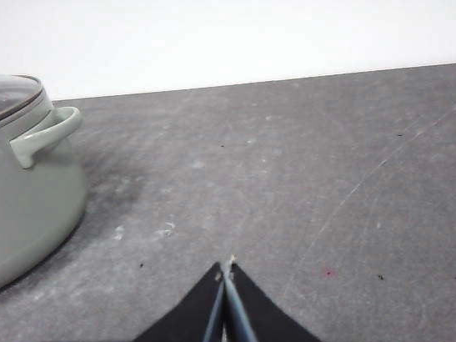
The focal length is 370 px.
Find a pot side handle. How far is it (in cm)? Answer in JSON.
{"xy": [39, 138], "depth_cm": 29.3}
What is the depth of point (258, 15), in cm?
68.2
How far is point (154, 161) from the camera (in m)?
0.505
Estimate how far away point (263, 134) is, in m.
0.528
